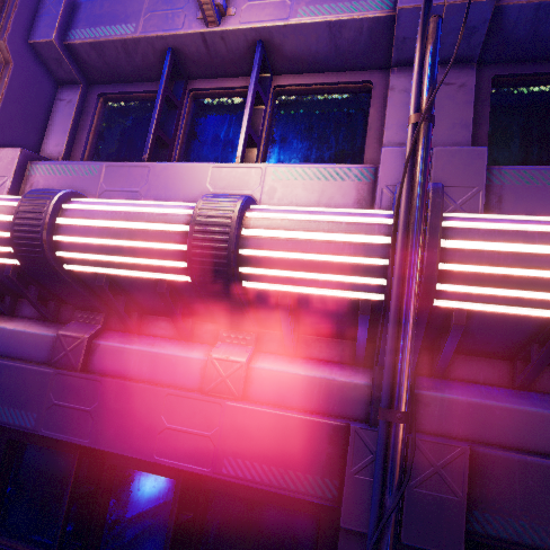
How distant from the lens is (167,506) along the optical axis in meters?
3.69

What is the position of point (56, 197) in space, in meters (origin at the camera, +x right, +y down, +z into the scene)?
(-2.05, -0.71, 3.47)

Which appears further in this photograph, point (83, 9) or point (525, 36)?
point (83, 9)

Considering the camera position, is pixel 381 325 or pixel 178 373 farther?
pixel 178 373

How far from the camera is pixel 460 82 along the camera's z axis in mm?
3997

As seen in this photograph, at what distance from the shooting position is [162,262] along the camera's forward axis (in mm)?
3155

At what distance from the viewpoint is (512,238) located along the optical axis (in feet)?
8.25

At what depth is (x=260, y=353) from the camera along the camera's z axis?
367cm

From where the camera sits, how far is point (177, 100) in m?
4.82

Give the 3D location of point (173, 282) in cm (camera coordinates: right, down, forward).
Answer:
(-95, 8, 335)

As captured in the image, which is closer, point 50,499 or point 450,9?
point 450,9

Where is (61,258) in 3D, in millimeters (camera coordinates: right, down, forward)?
(-2057, -142, 3497)

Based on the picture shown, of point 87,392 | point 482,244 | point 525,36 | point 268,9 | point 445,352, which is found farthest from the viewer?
point 268,9

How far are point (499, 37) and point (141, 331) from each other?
487 cm

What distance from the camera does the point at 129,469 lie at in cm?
390

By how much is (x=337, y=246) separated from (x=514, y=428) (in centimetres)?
210

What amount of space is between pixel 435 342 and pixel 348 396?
920 mm

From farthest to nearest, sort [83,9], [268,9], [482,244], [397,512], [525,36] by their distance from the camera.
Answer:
1. [83,9]
2. [268,9]
3. [525,36]
4. [482,244]
5. [397,512]

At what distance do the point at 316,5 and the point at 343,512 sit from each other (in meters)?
4.96

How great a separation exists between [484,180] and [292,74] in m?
2.75

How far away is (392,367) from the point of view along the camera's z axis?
203 centimetres

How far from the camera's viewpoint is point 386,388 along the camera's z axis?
6.56 ft

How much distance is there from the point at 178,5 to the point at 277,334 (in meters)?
4.14
